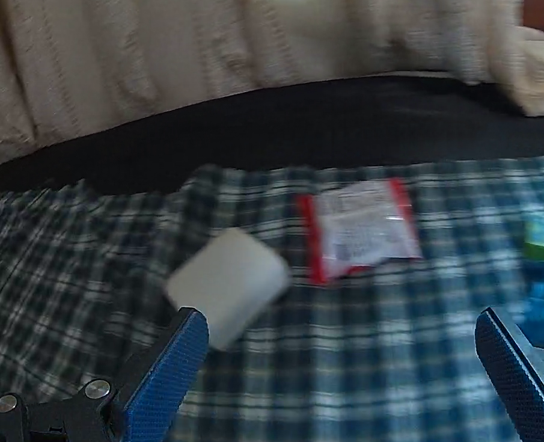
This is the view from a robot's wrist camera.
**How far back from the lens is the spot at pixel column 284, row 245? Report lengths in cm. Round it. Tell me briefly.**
The spot at pixel column 284, row 245 has a depth from the camera of 24 centimetres.

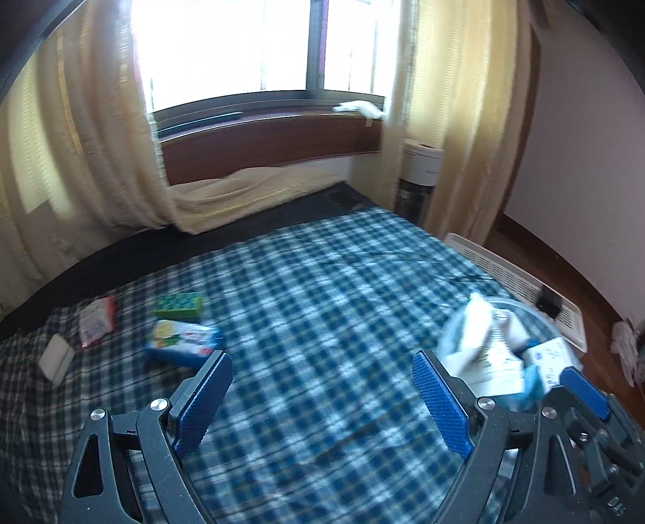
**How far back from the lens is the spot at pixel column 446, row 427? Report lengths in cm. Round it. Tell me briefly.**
The spot at pixel column 446, row 427 has a depth from the camera of 7 centimetres.

